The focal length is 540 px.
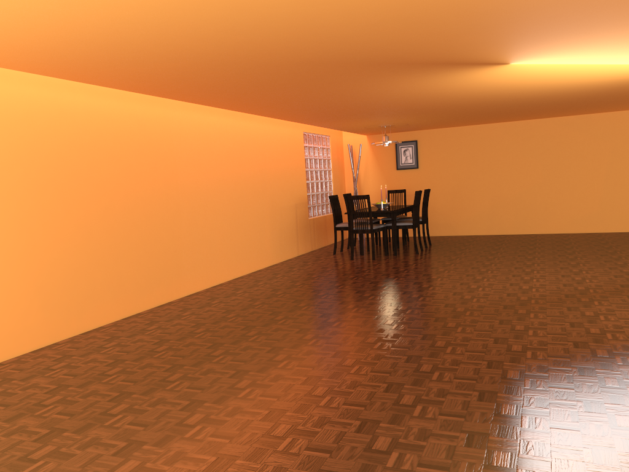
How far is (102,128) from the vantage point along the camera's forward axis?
4.21m

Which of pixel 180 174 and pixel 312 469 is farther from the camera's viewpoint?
pixel 180 174

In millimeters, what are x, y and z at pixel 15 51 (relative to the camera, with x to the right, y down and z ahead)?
(-1460, -902, 2661)

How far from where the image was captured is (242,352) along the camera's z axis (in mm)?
3269

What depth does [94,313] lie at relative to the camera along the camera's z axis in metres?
4.09

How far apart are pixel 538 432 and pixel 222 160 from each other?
443 cm

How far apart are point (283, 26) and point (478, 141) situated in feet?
21.3

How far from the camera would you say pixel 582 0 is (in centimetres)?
243

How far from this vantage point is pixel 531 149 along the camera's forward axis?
8.16 m

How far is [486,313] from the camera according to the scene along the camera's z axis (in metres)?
3.82

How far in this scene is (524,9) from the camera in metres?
2.51

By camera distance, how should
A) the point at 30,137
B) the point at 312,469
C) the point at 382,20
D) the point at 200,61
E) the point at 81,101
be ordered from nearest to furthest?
the point at 312,469
the point at 382,20
the point at 200,61
the point at 30,137
the point at 81,101

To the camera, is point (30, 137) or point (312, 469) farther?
point (30, 137)

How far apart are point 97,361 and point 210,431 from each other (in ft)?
4.52

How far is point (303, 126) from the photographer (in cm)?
774

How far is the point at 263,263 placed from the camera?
21.6ft

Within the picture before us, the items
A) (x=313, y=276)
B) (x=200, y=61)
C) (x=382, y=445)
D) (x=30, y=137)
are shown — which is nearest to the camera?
(x=382, y=445)

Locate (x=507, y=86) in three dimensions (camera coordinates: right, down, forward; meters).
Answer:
(1.69, -1.31, 4.76)

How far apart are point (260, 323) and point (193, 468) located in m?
2.00

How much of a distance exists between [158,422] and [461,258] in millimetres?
4695

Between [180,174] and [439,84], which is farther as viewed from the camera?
[180,174]

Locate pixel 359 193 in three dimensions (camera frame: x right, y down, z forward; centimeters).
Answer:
(77, -73, 927)

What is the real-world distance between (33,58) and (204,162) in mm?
2691
